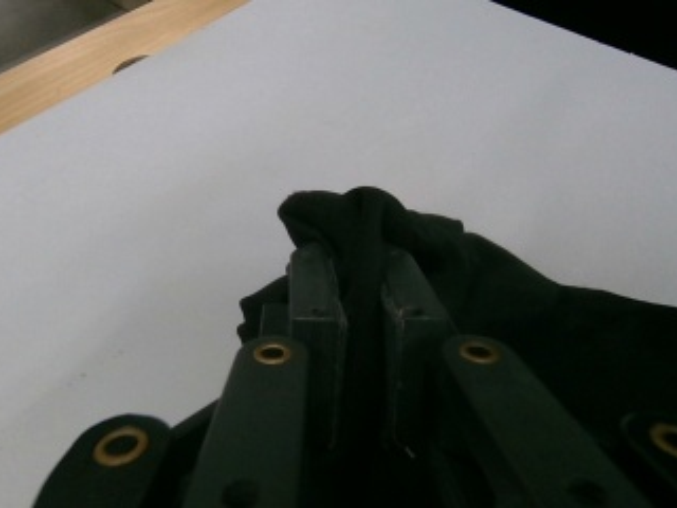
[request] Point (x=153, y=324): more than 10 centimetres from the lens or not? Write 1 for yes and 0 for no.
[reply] 1
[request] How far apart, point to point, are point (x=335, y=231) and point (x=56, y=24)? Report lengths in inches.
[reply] 67.4
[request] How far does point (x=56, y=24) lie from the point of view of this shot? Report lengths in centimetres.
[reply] 138.4
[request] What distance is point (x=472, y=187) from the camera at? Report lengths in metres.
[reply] 0.275
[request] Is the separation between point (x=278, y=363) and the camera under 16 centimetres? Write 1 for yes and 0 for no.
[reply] 1
